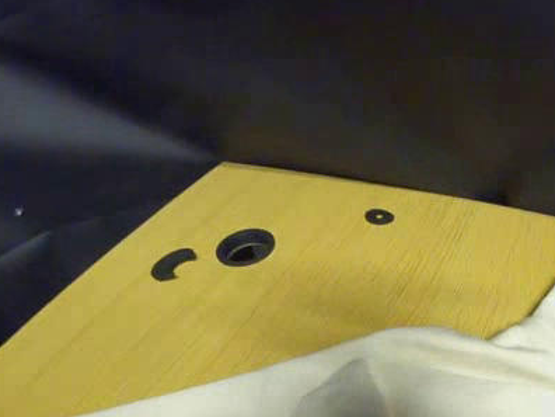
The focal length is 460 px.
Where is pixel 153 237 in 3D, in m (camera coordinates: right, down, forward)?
(-0.121, 0.031, 0.424)

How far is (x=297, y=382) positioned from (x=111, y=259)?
24.6cm

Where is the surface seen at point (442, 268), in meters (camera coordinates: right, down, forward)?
(0.122, 0.049, 0.312)

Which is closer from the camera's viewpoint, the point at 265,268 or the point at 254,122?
the point at 265,268

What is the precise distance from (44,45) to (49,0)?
0.067m

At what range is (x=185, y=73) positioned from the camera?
36.8cm

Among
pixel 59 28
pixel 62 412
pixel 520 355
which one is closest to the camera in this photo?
pixel 520 355

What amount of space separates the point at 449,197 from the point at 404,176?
47mm

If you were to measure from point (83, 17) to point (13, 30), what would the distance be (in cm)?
8.2

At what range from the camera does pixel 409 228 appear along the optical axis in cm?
36.2

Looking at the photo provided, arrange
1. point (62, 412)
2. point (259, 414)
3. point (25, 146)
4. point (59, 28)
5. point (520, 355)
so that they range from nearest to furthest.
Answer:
point (520, 355) → point (259, 414) → point (62, 412) → point (59, 28) → point (25, 146)

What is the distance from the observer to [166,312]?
1.078 feet

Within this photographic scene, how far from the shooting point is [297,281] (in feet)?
1.087

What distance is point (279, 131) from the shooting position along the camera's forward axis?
0.405 meters

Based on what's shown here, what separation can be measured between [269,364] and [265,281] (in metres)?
0.086

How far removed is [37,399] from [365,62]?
1.237 feet

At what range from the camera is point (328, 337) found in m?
0.276

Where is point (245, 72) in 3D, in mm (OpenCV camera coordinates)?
(-26, -127, 352)

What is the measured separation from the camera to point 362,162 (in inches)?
15.97

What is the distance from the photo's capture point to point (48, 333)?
33.8cm

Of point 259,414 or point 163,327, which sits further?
point 163,327

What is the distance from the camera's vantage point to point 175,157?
48.1 centimetres

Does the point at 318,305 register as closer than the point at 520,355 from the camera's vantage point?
No
